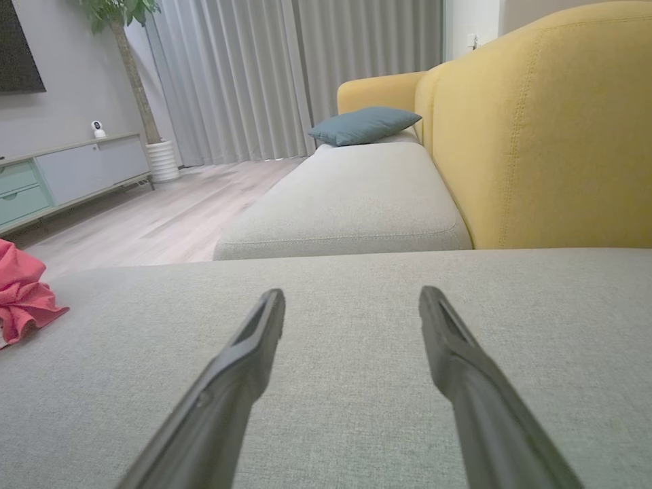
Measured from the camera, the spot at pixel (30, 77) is 2.4 meters away.
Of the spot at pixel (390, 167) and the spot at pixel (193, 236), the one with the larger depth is the spot at pixel (193, 236).
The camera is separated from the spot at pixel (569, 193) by 0.5 meters.
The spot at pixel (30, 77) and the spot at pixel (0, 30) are 0.3 meters apart.
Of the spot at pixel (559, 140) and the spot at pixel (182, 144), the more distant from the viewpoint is the spot at pixel (182, 144).
